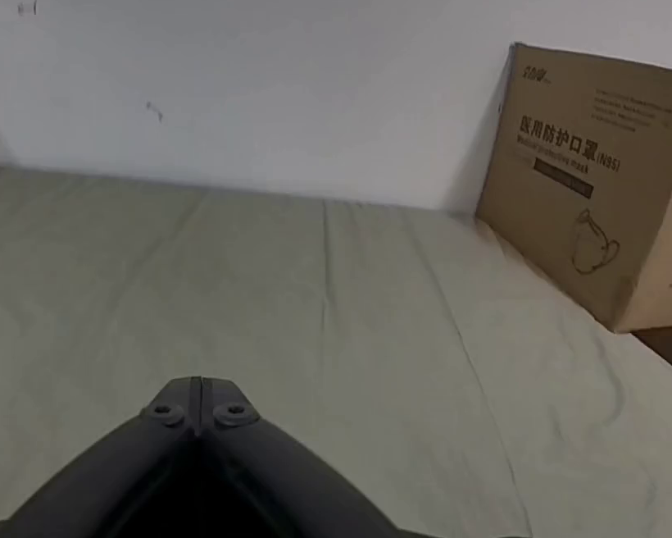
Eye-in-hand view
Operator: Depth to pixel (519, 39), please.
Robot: around 116 centimetres
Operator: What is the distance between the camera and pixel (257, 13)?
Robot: around 94 centimetres
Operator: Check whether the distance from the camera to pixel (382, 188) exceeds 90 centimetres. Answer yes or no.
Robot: yes
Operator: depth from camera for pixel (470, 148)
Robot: around 127 centimetres
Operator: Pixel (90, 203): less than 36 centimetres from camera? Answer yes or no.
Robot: no
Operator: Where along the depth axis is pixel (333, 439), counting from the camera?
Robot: around 48 centimetres
